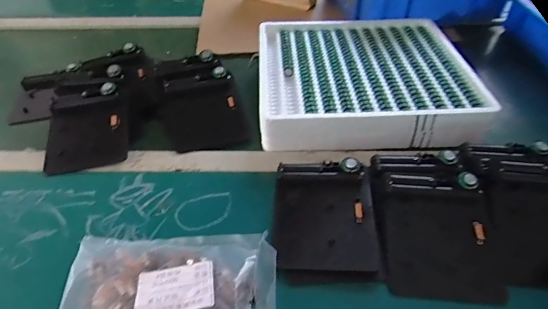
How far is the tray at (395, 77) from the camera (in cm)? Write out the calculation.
Opposite edges: (259, 109), (501, 105)
Physical size ≈ 38.9 cm
Apparent size = √((501 - 259)² + (109 - 105)²) = 242 px
Focal length ≈ 350 px
Depth = focal length · physical size / apparent size = 350 · 38.9 / 242 = 56.3 cm
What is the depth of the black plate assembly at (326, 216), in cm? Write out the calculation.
Opposite edges: (271, 235), (377, 235)
Physical size ≈ 11.8 cm
Apparent size = 377 - 271 = 106 px
Depth = focal length · physical size / apparent size = 350 · 11.8 / 106 = 39.0 cm
